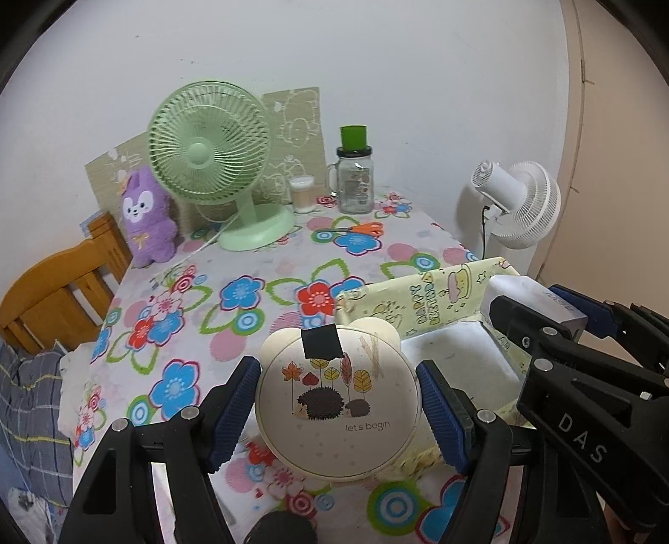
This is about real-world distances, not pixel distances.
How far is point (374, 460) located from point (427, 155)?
0.751 m

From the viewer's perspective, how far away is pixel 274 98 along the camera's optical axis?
47.8 cm

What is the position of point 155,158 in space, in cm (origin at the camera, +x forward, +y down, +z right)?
(32.8, -19.3, -29.1)

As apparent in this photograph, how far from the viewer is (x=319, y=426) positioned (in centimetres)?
9.4

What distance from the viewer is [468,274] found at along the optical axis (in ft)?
0.824

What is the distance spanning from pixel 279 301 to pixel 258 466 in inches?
8.87

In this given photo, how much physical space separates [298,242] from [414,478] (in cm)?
41.8

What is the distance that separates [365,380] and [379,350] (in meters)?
0.016

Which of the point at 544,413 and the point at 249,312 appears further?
the point at 249,312

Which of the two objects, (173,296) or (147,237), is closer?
(173,296)

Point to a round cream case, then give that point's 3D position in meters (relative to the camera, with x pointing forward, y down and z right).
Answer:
(338, 403), at (0.101, 0.055, 0.001)

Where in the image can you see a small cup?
(302, 193)

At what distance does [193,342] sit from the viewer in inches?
12.54

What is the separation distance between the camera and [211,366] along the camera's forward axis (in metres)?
0.286

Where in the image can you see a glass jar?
(355, 182)

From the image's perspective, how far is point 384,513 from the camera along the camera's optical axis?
149 millimetres

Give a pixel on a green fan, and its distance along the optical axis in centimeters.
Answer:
[210, 152], 32.3 centimeters

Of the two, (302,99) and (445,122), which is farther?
(445,122)

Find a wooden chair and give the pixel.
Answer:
(61, 284)

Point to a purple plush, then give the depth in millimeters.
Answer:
(146, 216), 441 millimeters

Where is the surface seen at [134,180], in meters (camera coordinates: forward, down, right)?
(0.435, -0.215, -0.446)

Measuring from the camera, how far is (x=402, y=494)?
162 millimetres

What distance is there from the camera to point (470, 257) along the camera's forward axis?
16.28 inches
